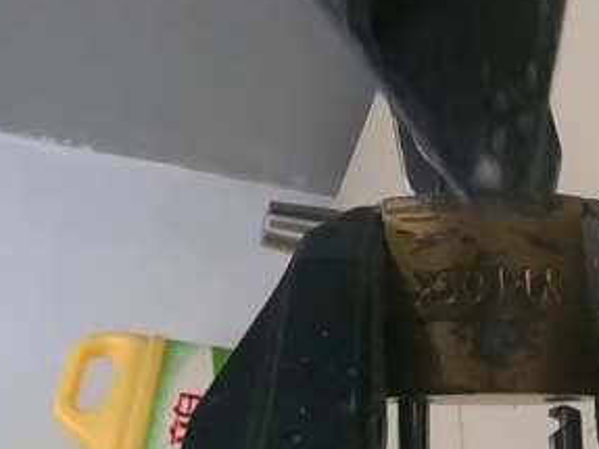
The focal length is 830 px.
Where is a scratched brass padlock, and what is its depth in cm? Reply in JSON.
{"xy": [489, 320], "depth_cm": 8.7}
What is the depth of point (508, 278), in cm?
8.7
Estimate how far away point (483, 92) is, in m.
0.09
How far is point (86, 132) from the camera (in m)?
0.86
